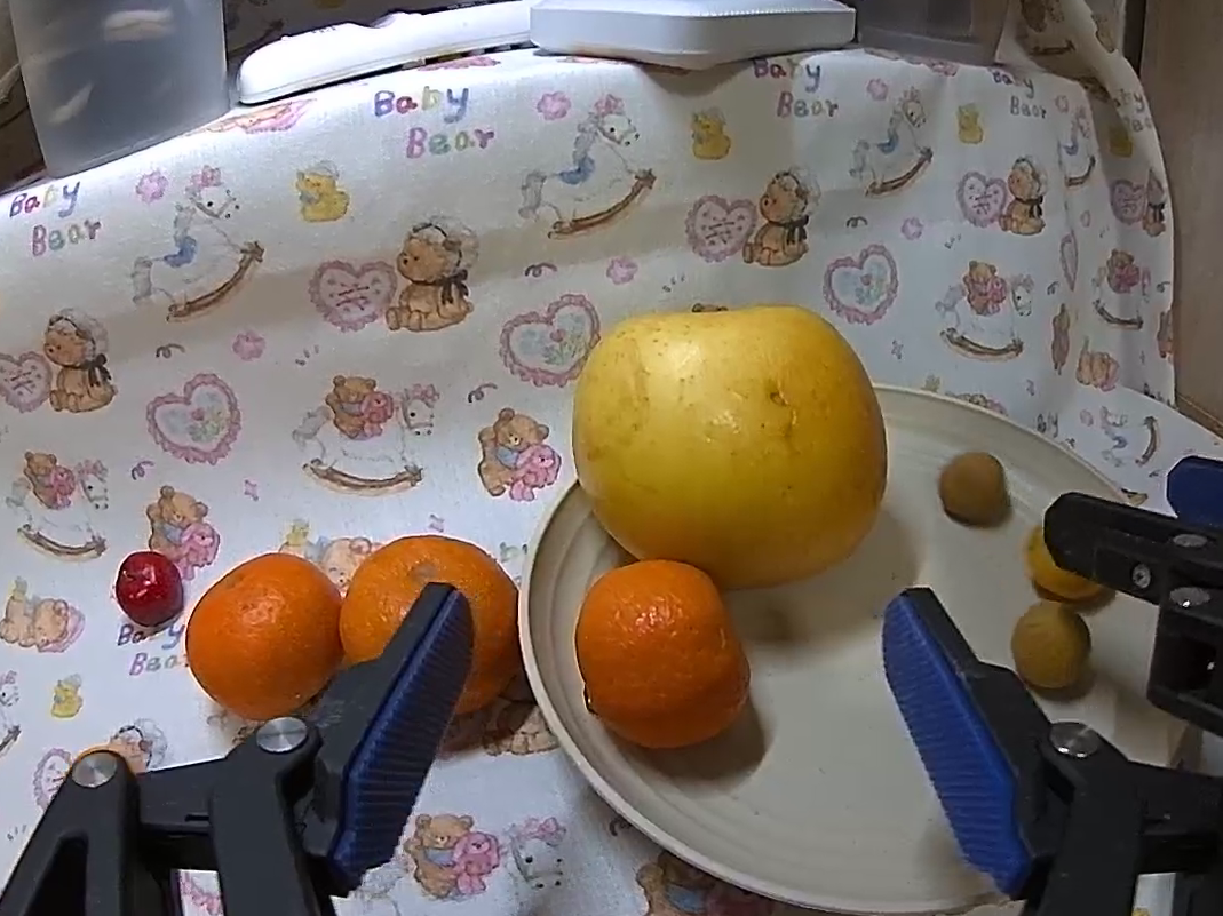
Pushing it toward the image centre, which direction does the small red fruit at 147,586 go: left or right?
Right.
To get the mandarin at 660,654 sliding away from the small red fruit at 147,586, which side of it do I hit, right or left, camera view?
Left.
